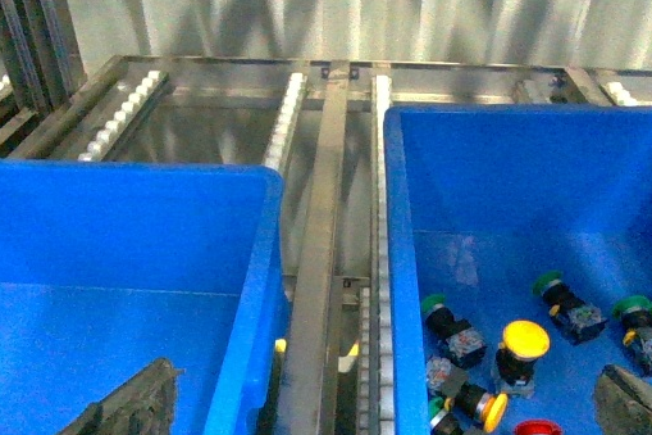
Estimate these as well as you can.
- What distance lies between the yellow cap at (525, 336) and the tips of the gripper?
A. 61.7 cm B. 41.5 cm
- B
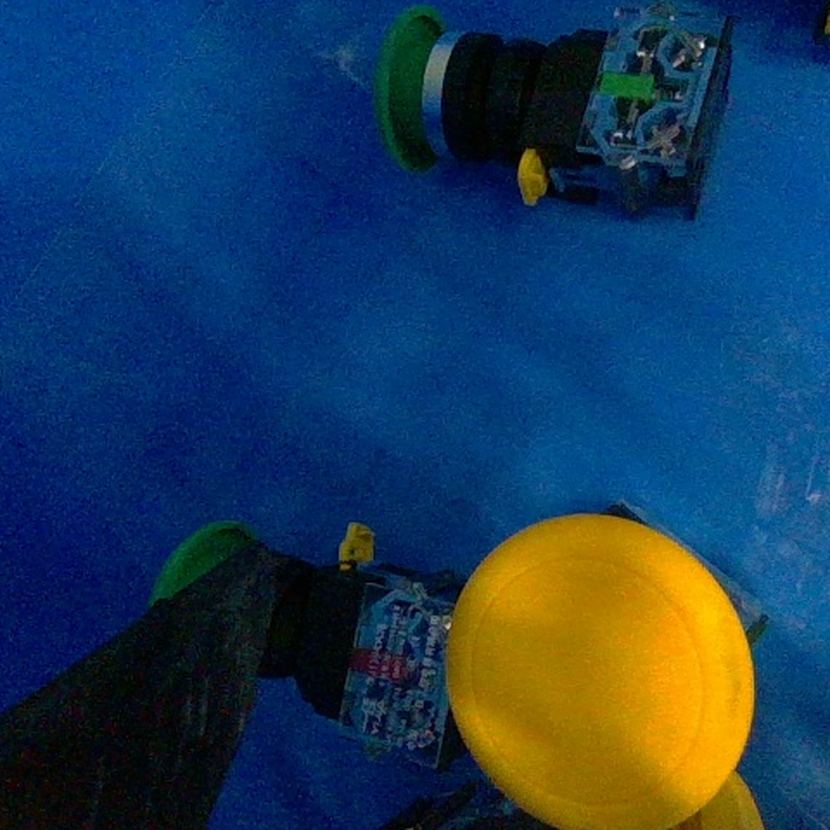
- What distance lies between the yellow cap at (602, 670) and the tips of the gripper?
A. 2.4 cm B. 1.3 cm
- A
